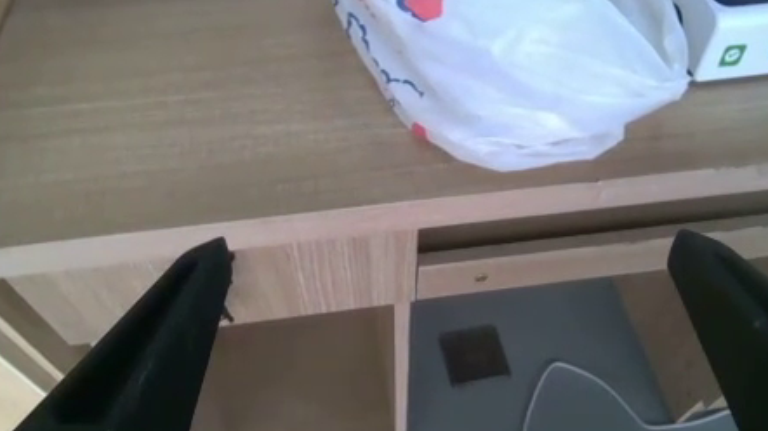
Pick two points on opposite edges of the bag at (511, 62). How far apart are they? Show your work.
Real size ≈ 22.2 cm
Endpoints: (365, 62), (687, 62)
Size in pixels = 687 − 365 = 322 px
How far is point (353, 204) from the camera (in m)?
0.365
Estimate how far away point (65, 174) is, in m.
0.379
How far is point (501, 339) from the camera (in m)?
1.108
